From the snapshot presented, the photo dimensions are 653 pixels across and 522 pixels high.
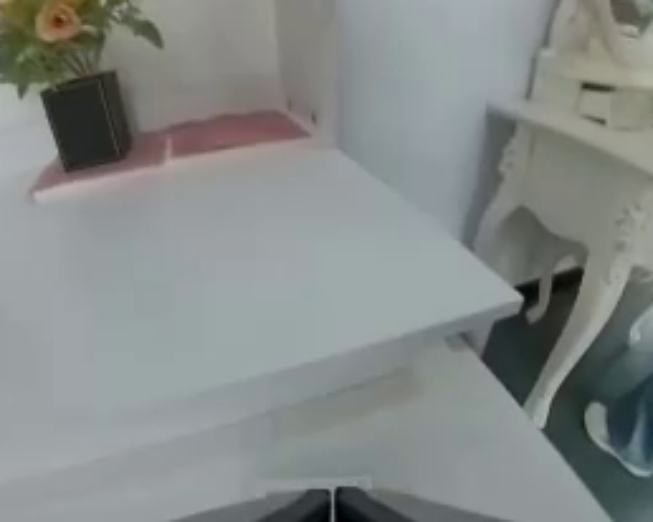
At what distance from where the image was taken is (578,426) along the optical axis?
944 millimetres

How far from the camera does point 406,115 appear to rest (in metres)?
0.83

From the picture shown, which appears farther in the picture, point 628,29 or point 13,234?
point 628,29

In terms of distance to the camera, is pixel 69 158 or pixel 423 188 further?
pixel 423 188

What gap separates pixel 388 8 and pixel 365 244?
61.6 cm

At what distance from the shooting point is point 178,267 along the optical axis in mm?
312

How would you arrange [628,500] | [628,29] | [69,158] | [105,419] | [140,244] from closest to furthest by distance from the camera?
[105,419]
[140,244]
[69,158]
[628,500]
[628,29]

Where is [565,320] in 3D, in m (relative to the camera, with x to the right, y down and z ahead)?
(0.886, 0.202, 1.257)

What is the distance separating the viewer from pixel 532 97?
888 mm

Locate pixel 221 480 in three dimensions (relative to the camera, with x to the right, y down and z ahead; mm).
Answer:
(-84, 170, 262)

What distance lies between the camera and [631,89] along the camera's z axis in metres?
0.76

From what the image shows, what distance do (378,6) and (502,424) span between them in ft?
2.47

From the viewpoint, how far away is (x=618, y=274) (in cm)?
65.9

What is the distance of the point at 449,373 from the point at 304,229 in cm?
19.5

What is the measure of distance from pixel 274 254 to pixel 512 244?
3.111 feet

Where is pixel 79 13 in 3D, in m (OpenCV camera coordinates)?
(-0.246, -0.256, 0.320)

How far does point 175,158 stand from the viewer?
0.51m

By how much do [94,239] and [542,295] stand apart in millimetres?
1303

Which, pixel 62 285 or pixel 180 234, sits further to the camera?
pixel 180 234

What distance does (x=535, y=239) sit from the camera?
1088mm

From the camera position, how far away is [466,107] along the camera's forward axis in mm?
875

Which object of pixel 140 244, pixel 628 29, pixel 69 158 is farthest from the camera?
pixel 628 29

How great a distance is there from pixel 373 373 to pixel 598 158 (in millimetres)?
657
